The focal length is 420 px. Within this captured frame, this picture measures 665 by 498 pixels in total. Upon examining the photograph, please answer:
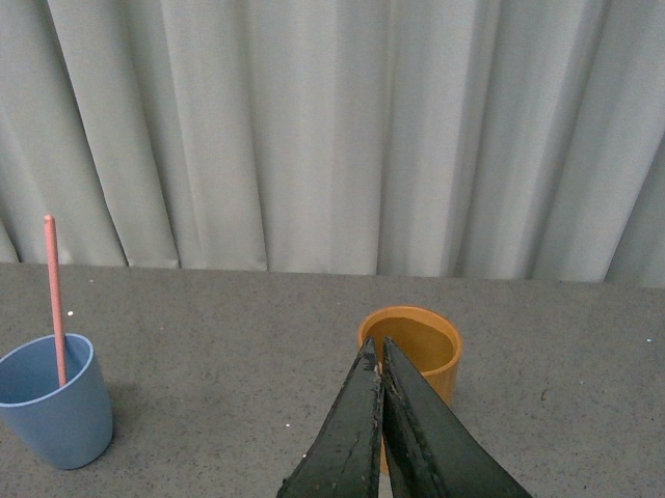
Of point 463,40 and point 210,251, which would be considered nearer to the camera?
point 463,40

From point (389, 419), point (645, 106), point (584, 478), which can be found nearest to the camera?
point (389, 419)

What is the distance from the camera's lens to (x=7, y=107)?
0.532m

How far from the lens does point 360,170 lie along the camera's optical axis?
561 millimetres

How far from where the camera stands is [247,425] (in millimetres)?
410

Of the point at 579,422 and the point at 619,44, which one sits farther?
the point at 619,44

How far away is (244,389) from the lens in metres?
0.450

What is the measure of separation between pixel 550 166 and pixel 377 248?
0.266 m

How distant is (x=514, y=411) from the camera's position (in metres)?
0.425

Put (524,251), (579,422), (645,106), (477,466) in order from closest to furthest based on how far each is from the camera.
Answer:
(477,466) → (579,422) → (645,106) → (524,251)

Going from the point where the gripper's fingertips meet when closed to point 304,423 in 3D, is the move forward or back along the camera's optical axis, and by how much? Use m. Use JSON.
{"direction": "forward", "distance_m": 0.312}

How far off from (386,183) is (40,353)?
0.459m

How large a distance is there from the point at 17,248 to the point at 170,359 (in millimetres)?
409

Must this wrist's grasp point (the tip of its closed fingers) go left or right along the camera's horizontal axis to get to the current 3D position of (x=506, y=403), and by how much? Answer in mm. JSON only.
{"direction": "right", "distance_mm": 175}

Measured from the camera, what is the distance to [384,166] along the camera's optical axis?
594 mm

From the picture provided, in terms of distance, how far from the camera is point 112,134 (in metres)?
0.533

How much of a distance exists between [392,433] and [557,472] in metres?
0.382

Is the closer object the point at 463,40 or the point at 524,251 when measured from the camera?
the point at 463,40

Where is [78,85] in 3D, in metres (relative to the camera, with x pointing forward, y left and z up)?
(0.500, 0.312, 0.206)

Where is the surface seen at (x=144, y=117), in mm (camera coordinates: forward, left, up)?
(560, 257, 186)

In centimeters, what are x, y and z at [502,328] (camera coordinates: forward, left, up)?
(53.7, -22.0, -9.7)

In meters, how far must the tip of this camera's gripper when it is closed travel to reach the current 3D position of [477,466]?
0.042

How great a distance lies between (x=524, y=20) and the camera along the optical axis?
1.622 feet

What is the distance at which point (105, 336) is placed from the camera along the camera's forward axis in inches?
20.55

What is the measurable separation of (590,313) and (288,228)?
0.445 meters

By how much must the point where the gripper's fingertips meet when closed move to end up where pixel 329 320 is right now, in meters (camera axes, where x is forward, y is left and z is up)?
(0.450, 0.012, -0.066)

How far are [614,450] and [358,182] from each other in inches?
16.13
